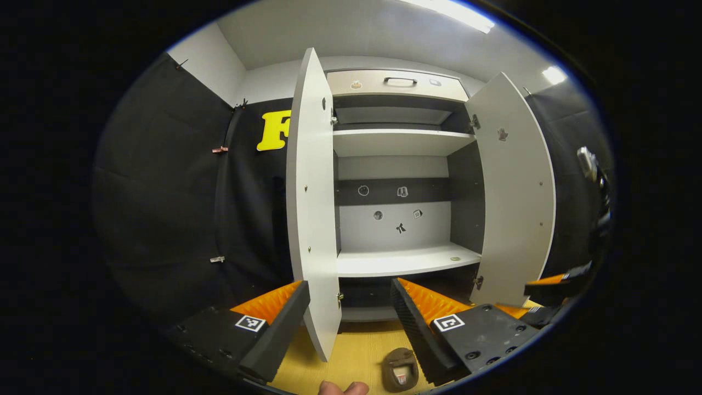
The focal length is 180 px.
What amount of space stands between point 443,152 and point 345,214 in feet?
1.68

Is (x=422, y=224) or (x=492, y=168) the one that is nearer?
(x=492, y=168)

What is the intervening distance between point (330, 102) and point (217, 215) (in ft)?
2.83

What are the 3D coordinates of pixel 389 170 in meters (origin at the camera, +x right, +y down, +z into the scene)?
(0.160, -0.143, 0.715)

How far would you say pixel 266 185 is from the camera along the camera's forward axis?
2.985 feet

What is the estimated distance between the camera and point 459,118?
0.51 metres

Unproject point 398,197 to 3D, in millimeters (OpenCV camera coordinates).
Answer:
(200, -12, 710)

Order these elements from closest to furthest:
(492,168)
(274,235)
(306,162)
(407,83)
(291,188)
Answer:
(291,188) → (306,162) → (492,168) → (407,83) → (274,235)

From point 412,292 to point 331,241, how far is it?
31.4 cm

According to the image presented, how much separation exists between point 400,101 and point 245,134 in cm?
92.9

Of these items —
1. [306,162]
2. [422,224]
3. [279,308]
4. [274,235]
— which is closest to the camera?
[279,308]

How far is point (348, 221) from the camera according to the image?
28.40 inches

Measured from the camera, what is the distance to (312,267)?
0.807 ft

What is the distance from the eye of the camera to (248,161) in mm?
887

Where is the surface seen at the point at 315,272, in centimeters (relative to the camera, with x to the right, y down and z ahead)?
(-5.8, 13.3, 25.8)

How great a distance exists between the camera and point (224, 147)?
2.719 ft

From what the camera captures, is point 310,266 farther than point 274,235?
No

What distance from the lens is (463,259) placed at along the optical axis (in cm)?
43.6

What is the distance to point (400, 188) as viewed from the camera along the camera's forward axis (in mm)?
710

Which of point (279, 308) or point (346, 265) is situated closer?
point (279, 308)

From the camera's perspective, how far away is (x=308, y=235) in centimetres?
24.5

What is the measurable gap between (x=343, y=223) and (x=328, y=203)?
337 millimetres

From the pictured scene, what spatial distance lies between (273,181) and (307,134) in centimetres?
76.4
